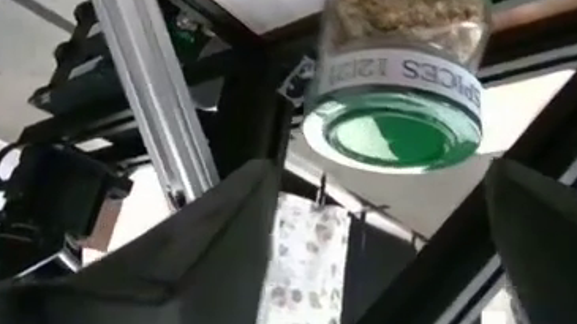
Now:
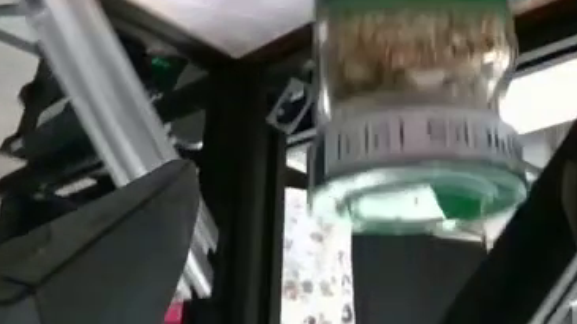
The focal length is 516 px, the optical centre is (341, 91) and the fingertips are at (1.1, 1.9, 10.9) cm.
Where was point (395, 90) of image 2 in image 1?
[384, 39]
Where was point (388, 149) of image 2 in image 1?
[370, 77]
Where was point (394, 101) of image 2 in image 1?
[381, 45]
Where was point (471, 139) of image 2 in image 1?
[442, 79]
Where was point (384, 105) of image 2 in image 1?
[373, 46]
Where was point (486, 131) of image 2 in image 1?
[454, 76]
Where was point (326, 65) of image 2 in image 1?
[331, 18]
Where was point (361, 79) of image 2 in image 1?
[357, 29]
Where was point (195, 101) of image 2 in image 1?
[216, 70]
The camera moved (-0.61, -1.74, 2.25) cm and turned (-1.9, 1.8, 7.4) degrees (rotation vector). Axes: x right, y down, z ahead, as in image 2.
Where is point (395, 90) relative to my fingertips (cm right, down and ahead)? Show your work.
Same point in image 1: (384, 39)
Lens distortion: small
Without the rotation = (384, 39) rotated by (1.9, -1.8, -7.4) degrees = (360, 18)
Disparity in y = 18 − 90 = -72 px
Pixels from centre = 18 − 91 = -73 px
Depth = (focal length × move down − pixels from centre × move ahead) / disparity = (516 × (-1.74) − (-73) × 2.25) / (-72) = (-897.84 − (-164.25)) / (-72) = -733.59 / (-72) = 10.2 cm
Right of the camera = (x − centre x) × depth / focal length = (395 − 341) × 10.2 / 516 = 1.1 cm
Down from the camera = (y − centre y) × depth / focal length = (90 − 91) × 10.2 / 516 = 0.0 cm
From the fingertips = (right, down, depth) − fingertips = (1.1, 0.0, 10.2) − (1.1, 1.9, 10.9) = (0.0, -1.9, -0.7) cm
Would the fingertips close on that exact spot? no
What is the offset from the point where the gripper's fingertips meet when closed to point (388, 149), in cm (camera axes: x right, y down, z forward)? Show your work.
Same point in image 1: (370, 77)
Lens distortion: small
Without the rotation = (370, 77) rotated by (1.9, -1.8, -7.4) degrees = (351, 57)
Disparity in y = 57 − 149 = -92 px
Pixels from centre = 57 − 91 = -34 px
Depth = (focal length × move down − pixels from centre × move ahead) / disparity = (516 × (-1.74) − (-34) × 2.25) / (-92) = (-897.84 − (-76.5)) / (-92) = -821.34 / (-92) = 8.9 cm
Right of the camera = (x − centre x) × depth / focal length = (388 − 341) × 8.9 / 516 = 0.8 cm
Down from the camera = (y − centre y) × depth / focal length = (149 − 91) × 8.9 / 516 = 1.0 cm
From the fingertips = (right, down, depth) − fingertips = (0.8, 1.0, 8.9) − (1.1, 1.9, 10.9) = (-0.3, -0.9, -2.0) cm
Would the fingertips close on that exact spot? maybe
